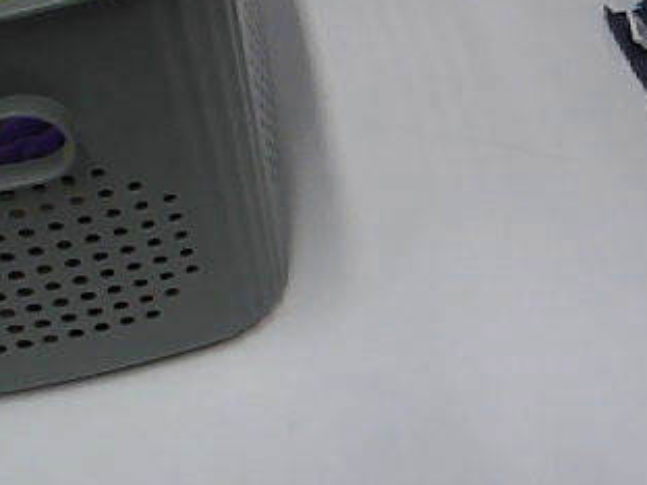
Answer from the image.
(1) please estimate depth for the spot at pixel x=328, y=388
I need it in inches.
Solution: Somewhere near 16.7in.
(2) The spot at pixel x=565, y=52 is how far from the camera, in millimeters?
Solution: Roughly 556mm from the viewpoint.
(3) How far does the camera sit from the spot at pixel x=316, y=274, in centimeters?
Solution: I'd estimate 46.7cm.
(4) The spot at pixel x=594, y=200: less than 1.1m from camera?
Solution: yes
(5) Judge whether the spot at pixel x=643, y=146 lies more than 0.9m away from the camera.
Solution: no
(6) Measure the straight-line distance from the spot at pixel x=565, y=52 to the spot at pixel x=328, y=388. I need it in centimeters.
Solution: Roughly 24.7cm.
